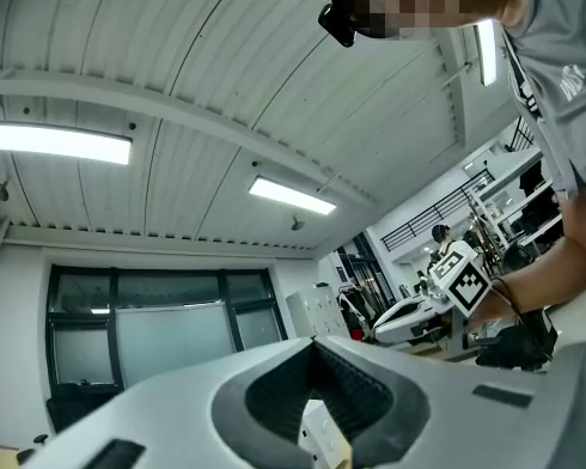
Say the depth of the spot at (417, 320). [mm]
211 mm.
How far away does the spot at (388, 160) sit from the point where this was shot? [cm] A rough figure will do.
239 cm.
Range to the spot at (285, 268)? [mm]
3661 mm.
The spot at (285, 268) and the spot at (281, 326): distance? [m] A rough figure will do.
1.15 m.
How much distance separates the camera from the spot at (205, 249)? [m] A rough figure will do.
2.74 m.
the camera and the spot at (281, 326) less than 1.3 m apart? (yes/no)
No.
